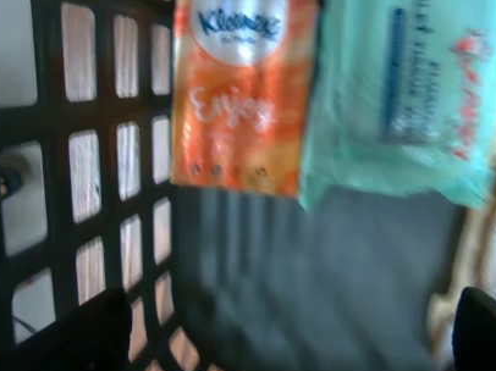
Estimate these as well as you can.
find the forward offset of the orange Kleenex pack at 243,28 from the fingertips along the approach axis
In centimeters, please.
Something like 8.2 cm.
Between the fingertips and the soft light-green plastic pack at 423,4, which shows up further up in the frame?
In the frame, the soft light-green plastic pack at 423,4 appears further up.
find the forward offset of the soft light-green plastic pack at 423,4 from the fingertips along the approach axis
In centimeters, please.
Something like 7.4 cm.
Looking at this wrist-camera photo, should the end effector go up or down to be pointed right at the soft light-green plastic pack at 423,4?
Nudge it up.
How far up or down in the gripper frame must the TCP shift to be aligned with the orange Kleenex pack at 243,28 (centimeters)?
5.5 cm up.
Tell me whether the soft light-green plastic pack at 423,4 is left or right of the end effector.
Right!
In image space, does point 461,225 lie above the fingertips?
Yes.
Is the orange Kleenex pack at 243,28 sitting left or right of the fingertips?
Confirmed: left.
